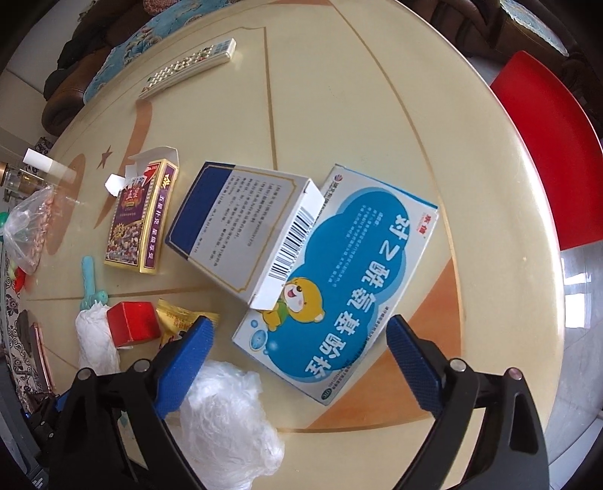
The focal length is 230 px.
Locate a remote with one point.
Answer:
(188, 68)

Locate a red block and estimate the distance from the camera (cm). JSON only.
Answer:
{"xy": [133, 324], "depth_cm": 12.7}

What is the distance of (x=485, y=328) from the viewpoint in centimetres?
10.3

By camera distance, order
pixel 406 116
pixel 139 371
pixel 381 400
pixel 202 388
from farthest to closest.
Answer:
pixel 406 116 → pixel 381 400 → pixel 202 388 → pixel 139 371

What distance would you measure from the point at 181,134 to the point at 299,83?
0.385ft

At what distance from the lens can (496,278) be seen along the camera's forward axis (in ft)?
0.347

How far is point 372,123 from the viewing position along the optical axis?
5.45 inches

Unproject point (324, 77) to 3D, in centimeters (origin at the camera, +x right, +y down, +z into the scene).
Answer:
(2.2, -15.1, 15.4)

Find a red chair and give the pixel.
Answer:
[554,150]

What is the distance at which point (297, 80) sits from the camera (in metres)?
0.159

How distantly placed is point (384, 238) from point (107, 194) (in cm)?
28.8

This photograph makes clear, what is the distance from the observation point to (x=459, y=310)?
0.359 ft

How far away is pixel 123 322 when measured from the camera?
0.123 m

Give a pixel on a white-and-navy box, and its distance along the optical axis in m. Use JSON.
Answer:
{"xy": [241, 222], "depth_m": 0.108}

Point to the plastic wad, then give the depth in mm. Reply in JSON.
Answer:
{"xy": [226, 414], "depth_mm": 86}

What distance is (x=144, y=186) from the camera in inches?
5.85

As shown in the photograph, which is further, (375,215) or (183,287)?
(183,287)

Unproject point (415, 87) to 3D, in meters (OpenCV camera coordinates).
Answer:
(0.096, -0.138, 0.136)

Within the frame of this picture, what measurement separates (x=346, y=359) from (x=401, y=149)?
5.19 inches

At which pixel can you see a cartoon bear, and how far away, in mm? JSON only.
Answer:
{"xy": [304, 300], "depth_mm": 108}

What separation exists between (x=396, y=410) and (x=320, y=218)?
0.401 ft

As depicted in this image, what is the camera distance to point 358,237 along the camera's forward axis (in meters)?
0.105

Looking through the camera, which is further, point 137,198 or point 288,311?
point 137,198
